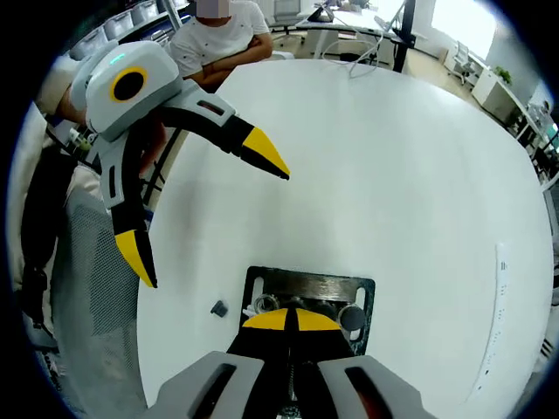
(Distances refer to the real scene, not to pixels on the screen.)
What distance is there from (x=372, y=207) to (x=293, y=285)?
0.129m

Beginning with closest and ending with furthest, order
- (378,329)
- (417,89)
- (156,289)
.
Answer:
(378,329)
(156,289)
(417,89)

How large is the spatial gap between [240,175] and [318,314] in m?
0.198

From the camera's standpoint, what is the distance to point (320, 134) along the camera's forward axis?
9.68 inches

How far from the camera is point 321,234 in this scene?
0.197 metres

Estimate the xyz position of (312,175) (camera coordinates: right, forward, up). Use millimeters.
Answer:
(31, 224, 55)

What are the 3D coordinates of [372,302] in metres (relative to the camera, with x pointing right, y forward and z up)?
(0.086, 0.160, -0.083)

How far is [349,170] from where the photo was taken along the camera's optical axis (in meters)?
0.220

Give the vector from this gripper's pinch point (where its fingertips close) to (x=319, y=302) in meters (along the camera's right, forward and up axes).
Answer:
(0.021, 0.007, -0.002)

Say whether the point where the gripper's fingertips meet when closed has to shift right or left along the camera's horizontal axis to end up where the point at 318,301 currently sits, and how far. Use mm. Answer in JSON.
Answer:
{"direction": "right", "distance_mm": 20}

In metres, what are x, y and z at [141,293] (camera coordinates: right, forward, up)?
(-0.217, 0.196, -0.109)

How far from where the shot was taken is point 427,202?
192 millimetres

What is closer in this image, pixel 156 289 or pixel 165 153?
pixel 156 289

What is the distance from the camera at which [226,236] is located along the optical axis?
0.210 meters

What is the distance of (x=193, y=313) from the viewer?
0.181 metres

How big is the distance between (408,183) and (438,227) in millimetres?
72

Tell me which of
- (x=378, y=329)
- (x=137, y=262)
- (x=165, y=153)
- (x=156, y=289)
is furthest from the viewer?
(x=165, y=153)

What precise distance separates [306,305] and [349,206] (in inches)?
4.85

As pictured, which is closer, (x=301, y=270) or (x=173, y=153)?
(x=301, y=270)

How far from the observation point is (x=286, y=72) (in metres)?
0.328

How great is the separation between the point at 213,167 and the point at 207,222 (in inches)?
3.40

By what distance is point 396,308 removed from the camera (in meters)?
0.158

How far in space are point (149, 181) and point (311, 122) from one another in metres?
1.379

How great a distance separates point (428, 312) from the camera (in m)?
0.148

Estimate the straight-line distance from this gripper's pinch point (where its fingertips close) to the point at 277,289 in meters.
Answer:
0.021

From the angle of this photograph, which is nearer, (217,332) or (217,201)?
(217,332)

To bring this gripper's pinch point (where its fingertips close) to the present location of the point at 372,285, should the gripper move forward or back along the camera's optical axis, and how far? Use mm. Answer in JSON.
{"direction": "forward", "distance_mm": 40}
